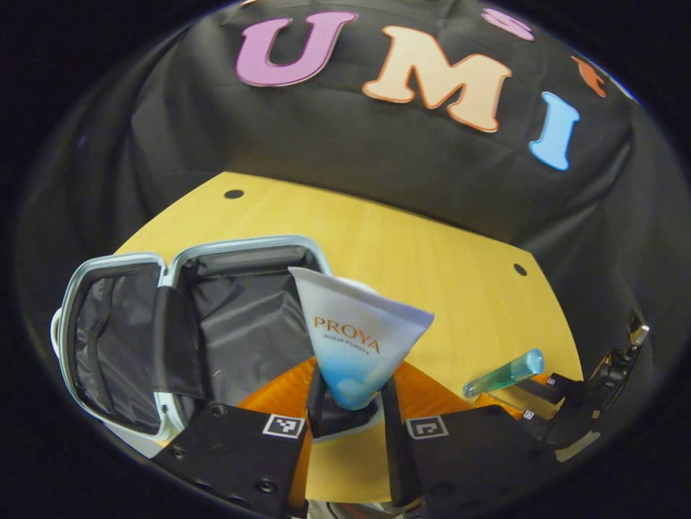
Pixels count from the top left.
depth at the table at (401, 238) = 0.52 meters.
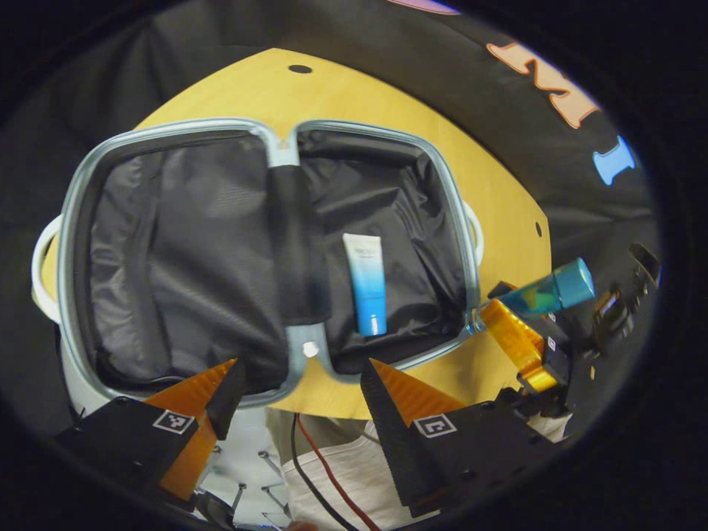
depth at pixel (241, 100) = 0.26 meters.
